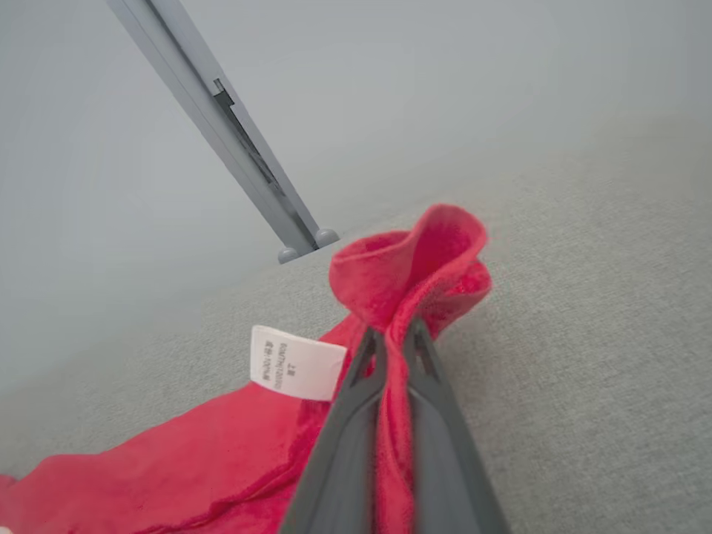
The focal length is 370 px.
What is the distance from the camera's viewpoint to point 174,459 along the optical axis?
18.3 centimetres

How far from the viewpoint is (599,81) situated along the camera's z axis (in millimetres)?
483

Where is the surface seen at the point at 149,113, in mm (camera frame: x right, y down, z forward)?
(-277, -206, 531)

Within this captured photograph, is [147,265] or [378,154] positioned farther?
[147,265]

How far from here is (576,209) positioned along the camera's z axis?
231 mm

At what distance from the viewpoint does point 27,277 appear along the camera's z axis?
65.9 centimetres

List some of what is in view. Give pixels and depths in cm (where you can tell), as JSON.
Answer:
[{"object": "pinched cloth", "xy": [410, 267]}, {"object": "white label", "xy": [294, 363], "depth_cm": 12.1}]

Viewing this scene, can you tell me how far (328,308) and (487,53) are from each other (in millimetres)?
419

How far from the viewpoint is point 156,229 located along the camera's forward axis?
2.038 ft

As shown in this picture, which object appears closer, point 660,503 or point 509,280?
point 660,503

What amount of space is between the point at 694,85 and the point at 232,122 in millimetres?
652

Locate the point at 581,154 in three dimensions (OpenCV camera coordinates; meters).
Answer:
(0.180, -0.091, 0.283)

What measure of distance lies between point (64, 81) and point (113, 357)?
14.91 inches

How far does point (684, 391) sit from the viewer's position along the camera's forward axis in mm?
124

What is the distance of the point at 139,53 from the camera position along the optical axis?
1.620 ft

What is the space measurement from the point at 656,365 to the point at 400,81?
47.0cm

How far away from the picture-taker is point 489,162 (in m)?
0.558

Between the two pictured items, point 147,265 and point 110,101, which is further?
point 147,265
